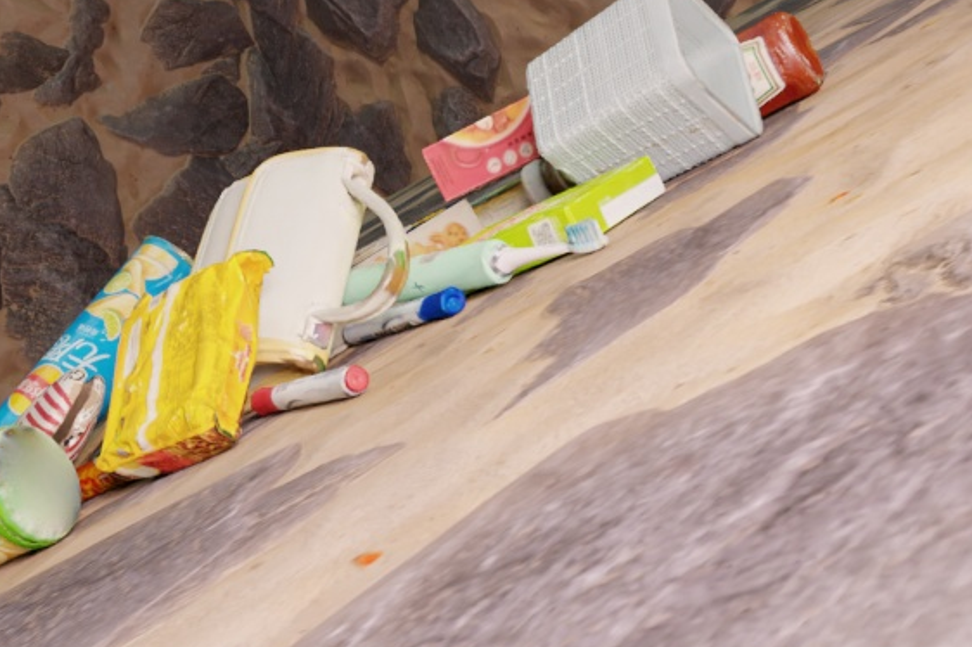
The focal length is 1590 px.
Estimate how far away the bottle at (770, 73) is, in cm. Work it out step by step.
Endpoints: (541, 185), (801, 23)
True size ≈ 20.2 cm
Apparent size = √((801 - 541)² + (185 - 23)²) = 306 px
Distance from the camera = focal length · true size / apparent size = 1590 · 20.2 / 306 = 105.0 cm
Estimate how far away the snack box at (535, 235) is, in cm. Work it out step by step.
Endpoints: (406, 296), (665, 184)
True size ≈ 17.0 cm
Apparent size = √((665 - 406)² + (296 - 184)²) = 282 px
Distance from the camera = focal length · true size / apparent size = 1590 · 17.0 / 282 = 95.9 cm
